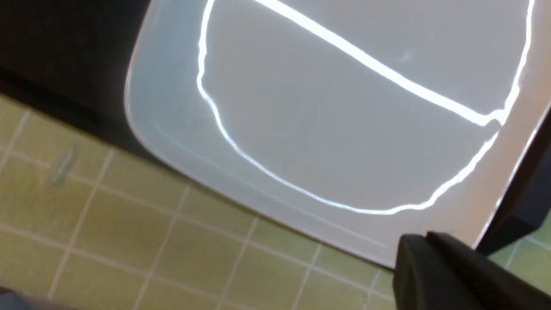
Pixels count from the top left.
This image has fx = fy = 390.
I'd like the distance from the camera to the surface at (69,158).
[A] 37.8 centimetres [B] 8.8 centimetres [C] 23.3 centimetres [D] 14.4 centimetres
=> C
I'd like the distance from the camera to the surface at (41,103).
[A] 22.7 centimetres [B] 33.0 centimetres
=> A
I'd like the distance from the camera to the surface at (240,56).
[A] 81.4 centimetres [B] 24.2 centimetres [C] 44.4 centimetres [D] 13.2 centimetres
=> B
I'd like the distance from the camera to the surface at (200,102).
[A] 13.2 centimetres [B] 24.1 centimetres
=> B
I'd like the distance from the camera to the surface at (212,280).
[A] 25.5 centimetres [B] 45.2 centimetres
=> A
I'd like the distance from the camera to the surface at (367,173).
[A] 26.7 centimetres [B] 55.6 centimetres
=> A
